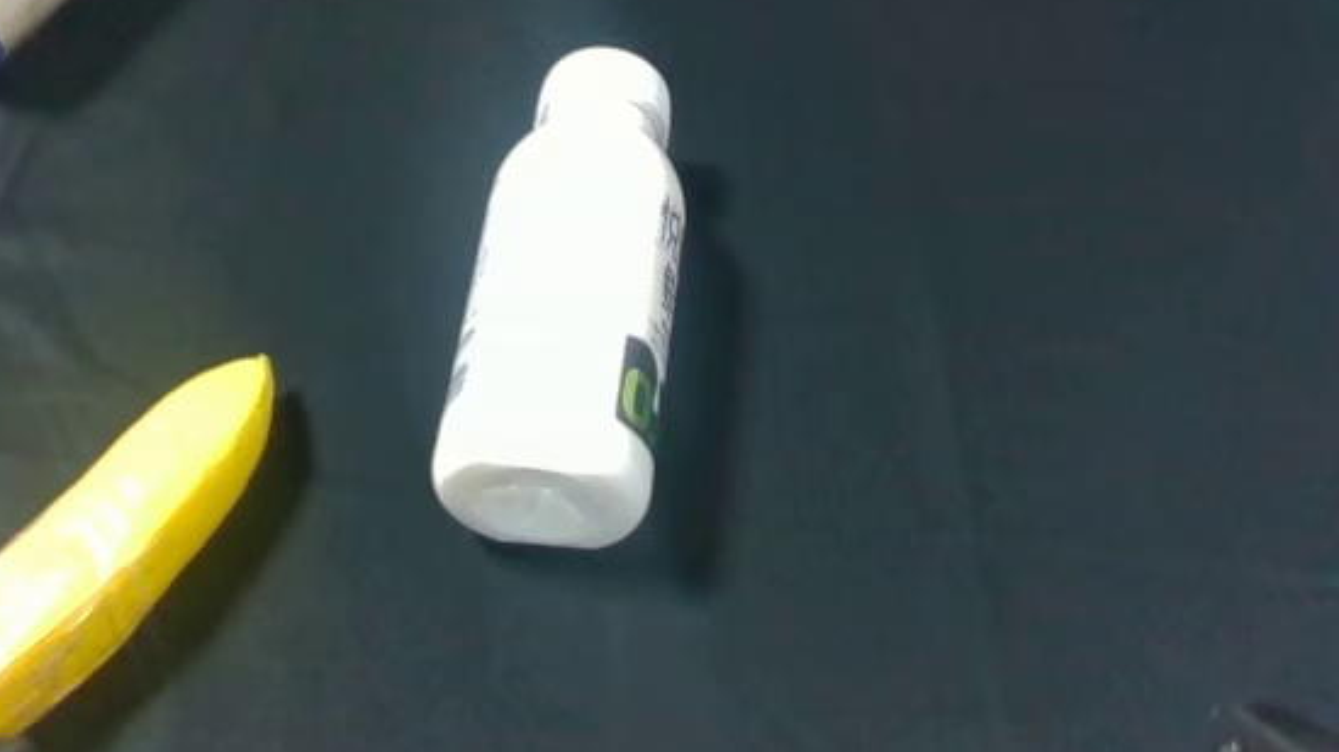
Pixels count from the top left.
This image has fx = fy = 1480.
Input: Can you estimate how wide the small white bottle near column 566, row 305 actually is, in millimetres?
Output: 58mm
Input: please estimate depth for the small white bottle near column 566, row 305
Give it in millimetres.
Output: 398mm
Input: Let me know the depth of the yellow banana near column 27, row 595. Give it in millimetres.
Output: 356mm
